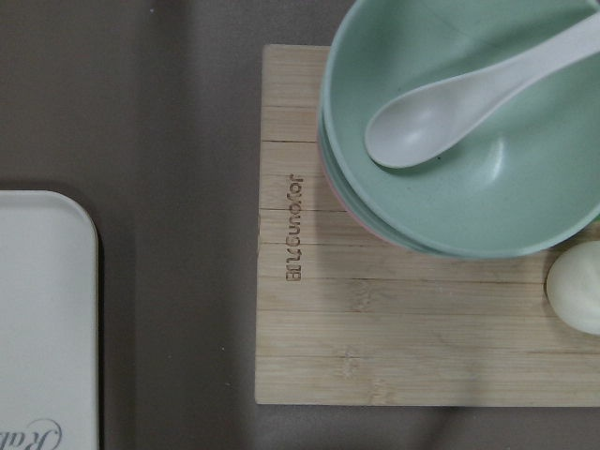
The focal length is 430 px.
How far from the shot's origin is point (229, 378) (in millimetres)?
301

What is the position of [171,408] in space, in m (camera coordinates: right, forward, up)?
(-0.090, 0.301, -0.129)

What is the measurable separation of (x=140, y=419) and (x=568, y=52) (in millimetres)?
331

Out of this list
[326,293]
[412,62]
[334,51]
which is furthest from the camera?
[326,293]

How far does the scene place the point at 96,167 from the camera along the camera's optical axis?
29.5 centimetres

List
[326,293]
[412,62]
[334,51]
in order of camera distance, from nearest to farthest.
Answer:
1. [334,51]
2. [412,62]
3. [326,293]

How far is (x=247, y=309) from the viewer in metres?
0.300

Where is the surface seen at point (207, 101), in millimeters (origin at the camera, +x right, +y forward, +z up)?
(-63, 295, 83)

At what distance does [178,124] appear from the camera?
29.5 centimetres

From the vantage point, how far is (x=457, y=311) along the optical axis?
295 millimetres

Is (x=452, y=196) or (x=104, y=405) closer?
(x=452, y=196)

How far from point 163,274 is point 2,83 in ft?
0.553

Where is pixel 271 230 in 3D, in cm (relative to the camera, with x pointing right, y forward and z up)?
(-1.9, 29.1, -0.5)

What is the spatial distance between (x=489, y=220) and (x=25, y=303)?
0.978ft

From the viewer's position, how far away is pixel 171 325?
11.77 inches

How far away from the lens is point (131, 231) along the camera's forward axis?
29.7 centimetres

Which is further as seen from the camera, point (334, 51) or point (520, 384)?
point (520, 384)

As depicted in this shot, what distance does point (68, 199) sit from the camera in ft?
0.958

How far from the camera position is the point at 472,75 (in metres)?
0.210

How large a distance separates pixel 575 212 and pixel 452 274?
116 millimetres

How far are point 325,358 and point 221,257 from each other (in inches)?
3.90

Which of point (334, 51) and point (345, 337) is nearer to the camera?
point (334, 51)

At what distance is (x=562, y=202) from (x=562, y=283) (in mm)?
107
